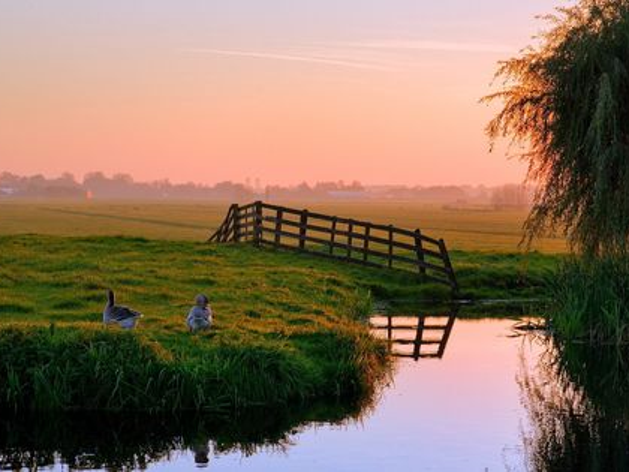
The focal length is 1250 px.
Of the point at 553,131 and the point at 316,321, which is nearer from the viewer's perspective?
the point at 316,321

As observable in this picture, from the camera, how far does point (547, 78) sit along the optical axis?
94.0 feet

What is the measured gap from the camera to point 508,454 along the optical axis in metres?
13.9

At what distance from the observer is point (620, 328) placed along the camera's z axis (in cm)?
2301

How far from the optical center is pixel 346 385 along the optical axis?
18059 mm

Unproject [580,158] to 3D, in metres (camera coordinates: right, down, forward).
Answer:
(6.07, -1.78, 28.16)

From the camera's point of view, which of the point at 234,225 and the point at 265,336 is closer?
the point at 265,336

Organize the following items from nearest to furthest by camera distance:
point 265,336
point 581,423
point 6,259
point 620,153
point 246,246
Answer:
point 581,423 → point 265,336 → point 620,153 → point 6,259 → point 246,246

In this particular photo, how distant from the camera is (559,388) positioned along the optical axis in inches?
730

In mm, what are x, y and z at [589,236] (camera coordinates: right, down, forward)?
(6292, 0, 28216)

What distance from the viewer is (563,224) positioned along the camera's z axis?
2882 centimetres

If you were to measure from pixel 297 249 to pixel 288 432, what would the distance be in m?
24.6

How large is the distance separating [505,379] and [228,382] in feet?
16.6

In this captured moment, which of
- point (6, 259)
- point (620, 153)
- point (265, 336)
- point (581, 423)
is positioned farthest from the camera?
point (6, 259)

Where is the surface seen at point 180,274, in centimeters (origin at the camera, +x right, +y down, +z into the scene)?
(-328, 96, 3109)

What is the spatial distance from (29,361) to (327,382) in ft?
13.4

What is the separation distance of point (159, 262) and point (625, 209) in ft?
44.8

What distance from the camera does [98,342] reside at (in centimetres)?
1708

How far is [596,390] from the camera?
1828 cm

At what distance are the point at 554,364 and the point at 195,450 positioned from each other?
347 inches

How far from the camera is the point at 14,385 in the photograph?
645 inches

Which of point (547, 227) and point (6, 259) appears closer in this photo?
point (547, 227)

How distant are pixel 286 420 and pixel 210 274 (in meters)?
15.9
